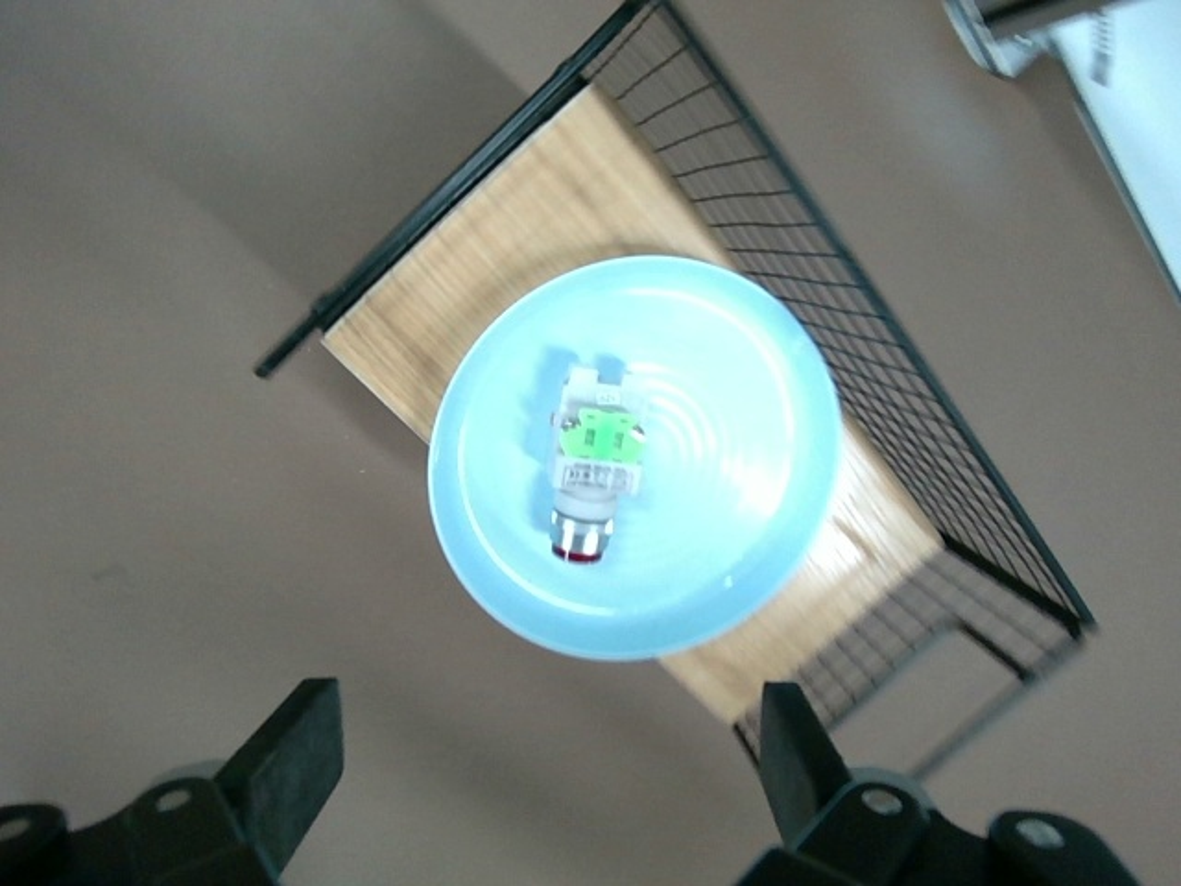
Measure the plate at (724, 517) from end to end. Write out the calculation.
True size ≈ 18.0 cm
Edge pixels: (429, 457), (838, 457)
Apparent size = 838 − 429 = 409 px
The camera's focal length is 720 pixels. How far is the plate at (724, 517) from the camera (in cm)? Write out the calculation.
Distance = focal length × true size ÷ apparent size = 720 × 18.0 ÷ 409 = 31.7 cm
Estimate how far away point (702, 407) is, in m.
0.31
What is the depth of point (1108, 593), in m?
0.62
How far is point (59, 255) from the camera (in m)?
0.40
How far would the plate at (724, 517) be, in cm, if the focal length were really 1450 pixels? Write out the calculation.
Distance = focal length × true size ÷ apparent size = 1450 × 18.0 ÷ 409 = 63.8 cm
